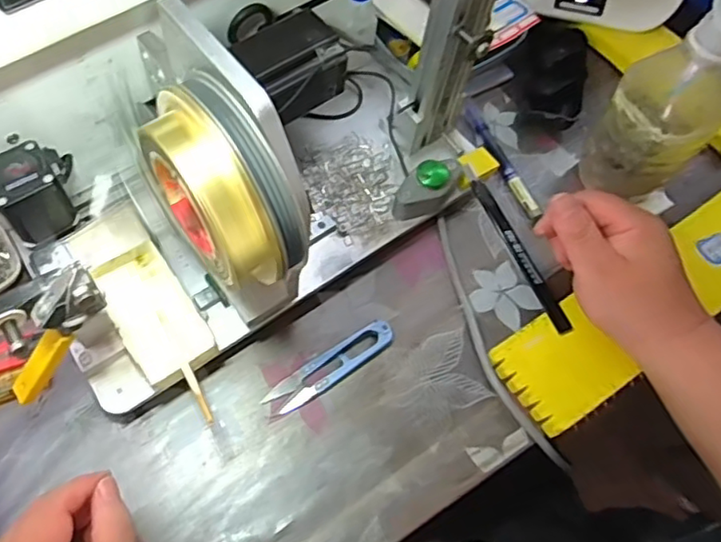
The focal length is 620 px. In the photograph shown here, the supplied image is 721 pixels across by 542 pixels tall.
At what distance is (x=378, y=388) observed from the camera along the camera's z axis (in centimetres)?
44.4

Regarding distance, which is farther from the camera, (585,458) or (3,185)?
(585,458)

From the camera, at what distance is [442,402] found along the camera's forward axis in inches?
17.53

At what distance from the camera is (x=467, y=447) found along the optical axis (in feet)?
1.424

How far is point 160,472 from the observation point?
0.403m

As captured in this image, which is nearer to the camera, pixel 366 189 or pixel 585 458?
pixel 366 189

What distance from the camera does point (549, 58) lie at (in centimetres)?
57.0

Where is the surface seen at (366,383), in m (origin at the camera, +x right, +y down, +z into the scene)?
(0.001, 0.078, 0.444)

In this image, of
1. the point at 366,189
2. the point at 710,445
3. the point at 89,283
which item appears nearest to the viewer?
the point at 89,283

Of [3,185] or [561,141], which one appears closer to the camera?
[3,185]

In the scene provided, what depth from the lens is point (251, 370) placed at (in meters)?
0.440

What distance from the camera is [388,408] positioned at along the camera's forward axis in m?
0.439

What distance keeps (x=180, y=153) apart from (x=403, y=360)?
23.7 cm

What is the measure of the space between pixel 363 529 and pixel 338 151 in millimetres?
278

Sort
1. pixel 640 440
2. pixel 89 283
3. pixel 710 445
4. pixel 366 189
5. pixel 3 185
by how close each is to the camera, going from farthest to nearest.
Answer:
pixel 640 440
pixel 366 189
pixel 710 445
pixel 3 185
pixel 89 283

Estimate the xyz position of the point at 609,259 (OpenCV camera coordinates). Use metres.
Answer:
(0.150, -0.009, 0.409)

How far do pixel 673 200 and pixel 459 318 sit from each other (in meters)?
0.208

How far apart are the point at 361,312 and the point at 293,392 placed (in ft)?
0.255

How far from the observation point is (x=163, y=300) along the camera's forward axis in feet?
1.400

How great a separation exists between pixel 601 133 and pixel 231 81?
321mm

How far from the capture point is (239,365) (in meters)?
0.441

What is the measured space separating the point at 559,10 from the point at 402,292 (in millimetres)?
320

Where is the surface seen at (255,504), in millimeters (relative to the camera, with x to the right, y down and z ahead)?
(-69, 149, 402)
